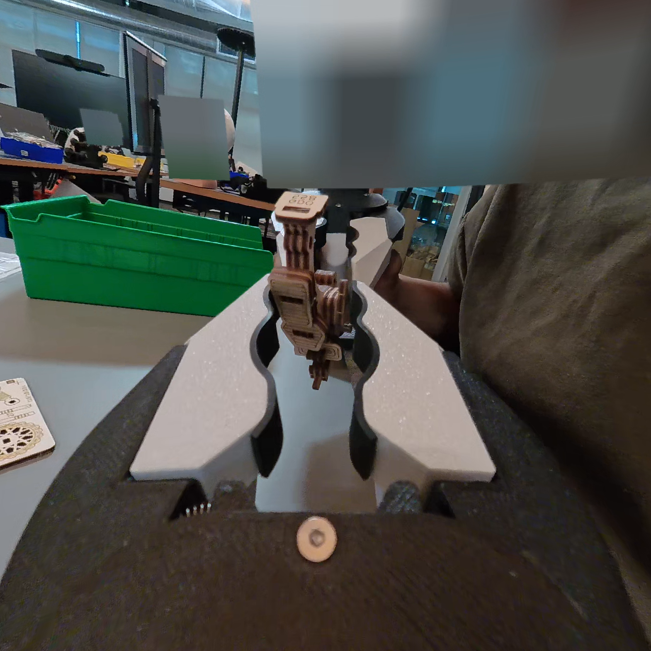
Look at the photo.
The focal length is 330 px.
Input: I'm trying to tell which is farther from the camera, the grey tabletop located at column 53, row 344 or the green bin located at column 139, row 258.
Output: the green bin
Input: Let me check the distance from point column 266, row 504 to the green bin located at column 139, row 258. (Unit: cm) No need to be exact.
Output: 31 centimetres
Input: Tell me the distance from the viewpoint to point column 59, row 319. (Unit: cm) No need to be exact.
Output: 35 centimetres
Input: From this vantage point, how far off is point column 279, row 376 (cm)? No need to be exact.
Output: 35 centimetres
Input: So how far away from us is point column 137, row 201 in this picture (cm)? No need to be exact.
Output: 311 centimetres
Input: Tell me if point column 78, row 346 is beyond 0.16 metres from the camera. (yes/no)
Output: yes
